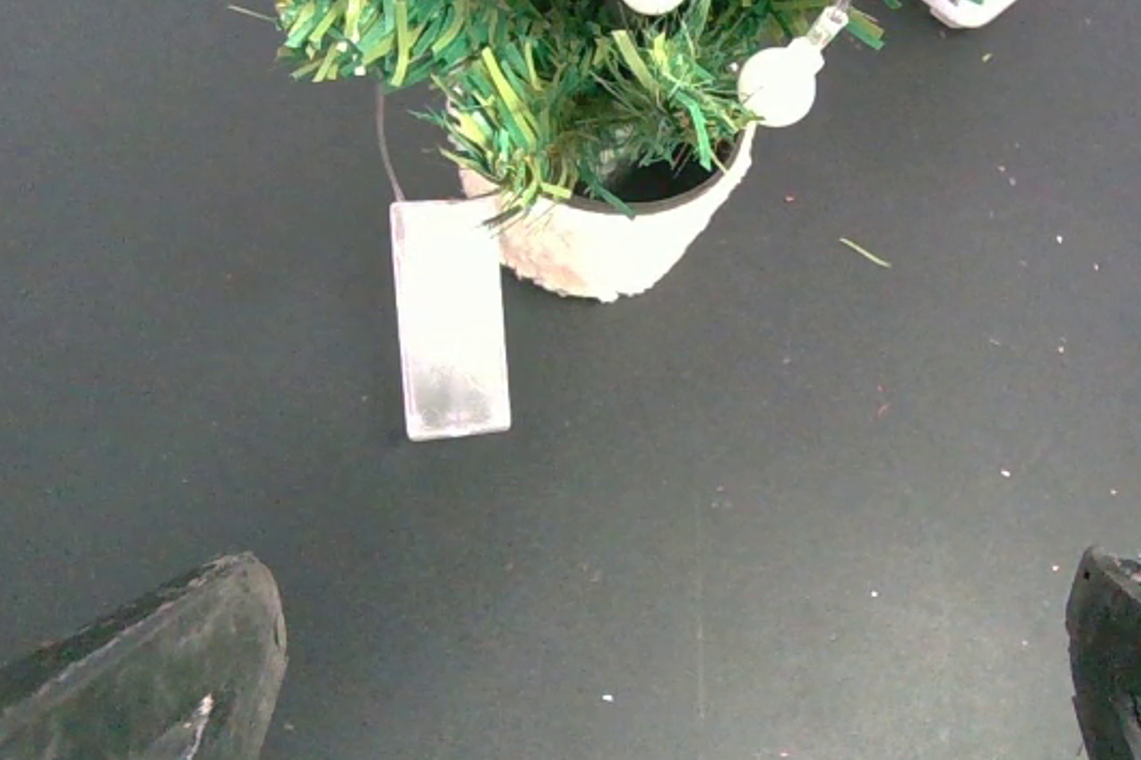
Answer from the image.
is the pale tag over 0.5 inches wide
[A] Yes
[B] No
A
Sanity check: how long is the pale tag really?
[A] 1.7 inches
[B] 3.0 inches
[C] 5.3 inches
B
